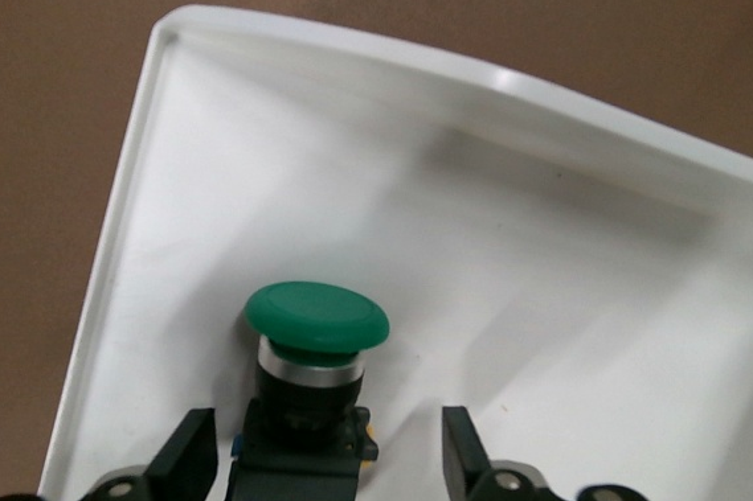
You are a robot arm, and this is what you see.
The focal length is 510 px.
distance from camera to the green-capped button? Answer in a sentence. The depth at the green-capped button is 5.7 inches.
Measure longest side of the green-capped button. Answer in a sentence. Taking its longest dimension, the green-capped button measures about 1.7 inches.
